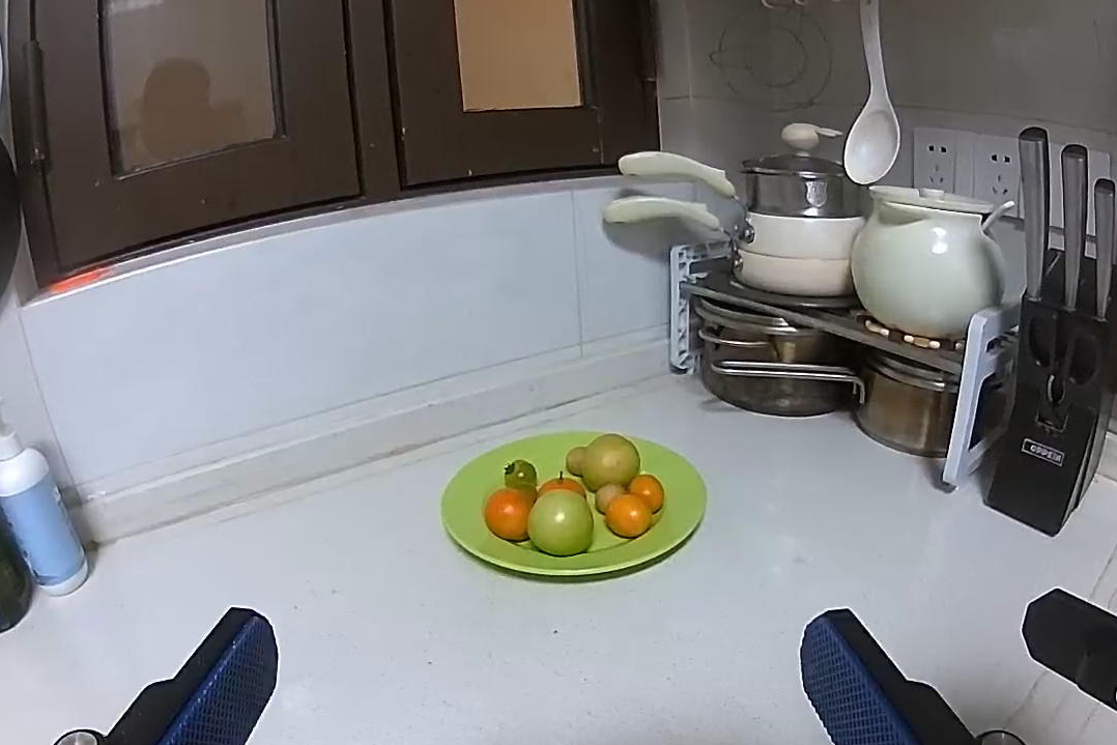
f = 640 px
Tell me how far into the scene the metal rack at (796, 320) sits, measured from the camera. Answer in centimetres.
approximately 60.4 centimetres
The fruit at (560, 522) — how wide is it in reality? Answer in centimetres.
approximately 4.7 centimetres
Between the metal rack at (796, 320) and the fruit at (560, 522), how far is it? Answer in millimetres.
approximately 339 millimetres
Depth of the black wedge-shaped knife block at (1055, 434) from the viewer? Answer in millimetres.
approximately 405 millimetres
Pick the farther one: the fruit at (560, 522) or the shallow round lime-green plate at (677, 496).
the shallow round lime-green plate
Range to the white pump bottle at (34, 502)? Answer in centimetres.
approximately 41.1 centimetres
